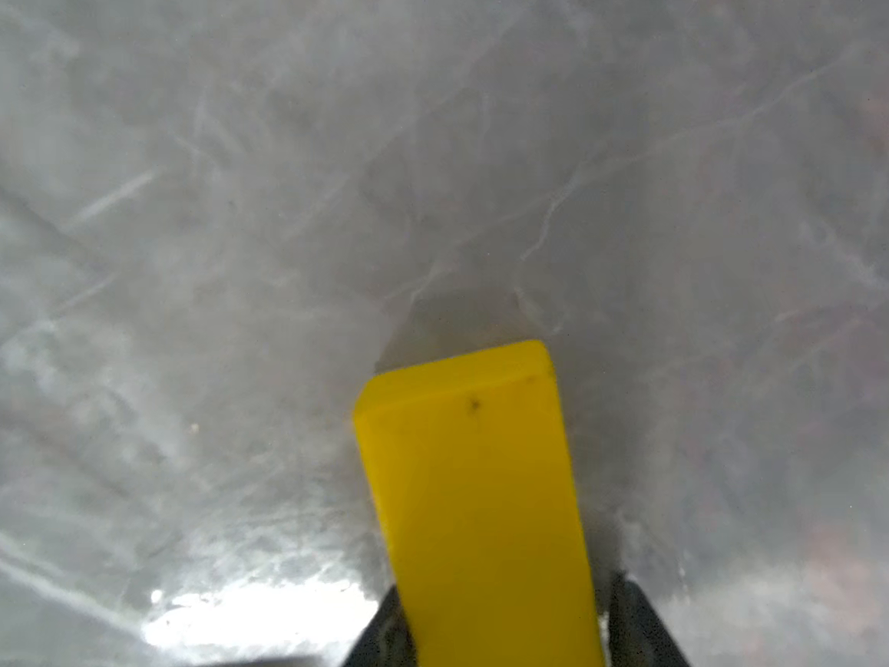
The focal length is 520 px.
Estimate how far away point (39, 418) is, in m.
0.086
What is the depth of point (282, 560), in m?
0.093
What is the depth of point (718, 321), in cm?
9.1
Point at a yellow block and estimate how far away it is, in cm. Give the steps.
Position in the image: (459, 424)
Edge pixels: (400, 597), (587, 563)
Size in pixels = √((587 − 400)² + (597 − 563)²) = 190 px
True size ≈ 2.9 cm
Distance = focal length × true size ÷ size in pixels = 520 × 2.9 ÷ 190 = 7.9 cm
